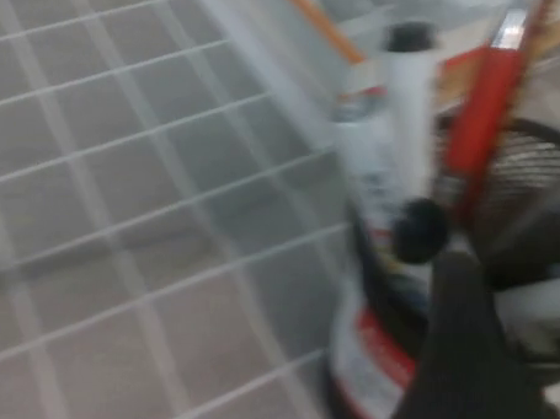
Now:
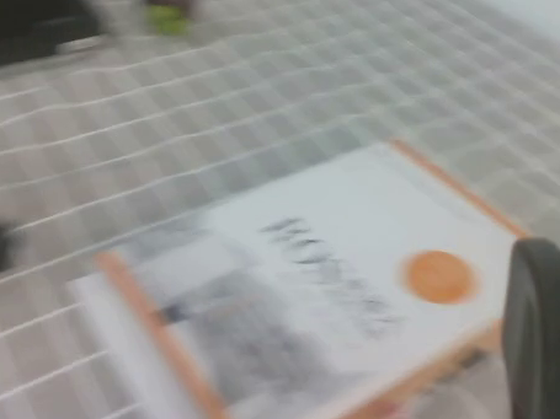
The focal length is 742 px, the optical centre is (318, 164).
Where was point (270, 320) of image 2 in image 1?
out of view
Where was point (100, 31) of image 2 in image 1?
out of view
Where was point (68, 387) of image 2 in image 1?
[150, 19]
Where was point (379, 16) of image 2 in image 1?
out of view
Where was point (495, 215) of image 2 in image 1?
out of view
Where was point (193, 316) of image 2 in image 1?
out of view
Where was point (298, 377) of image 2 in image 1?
[414, 6]
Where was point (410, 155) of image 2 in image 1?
out of view
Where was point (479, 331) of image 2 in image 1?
out of view
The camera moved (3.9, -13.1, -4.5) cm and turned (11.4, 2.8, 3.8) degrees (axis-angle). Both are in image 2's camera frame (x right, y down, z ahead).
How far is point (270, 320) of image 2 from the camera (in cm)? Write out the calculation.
Same point in image 1: out of view, so can't triangulate
Depth by eye: about 46.5 cm
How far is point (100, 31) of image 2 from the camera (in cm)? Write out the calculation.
Same point in image 1: out of view, so can't triangulate
Depth by eye: about 83.3 cm
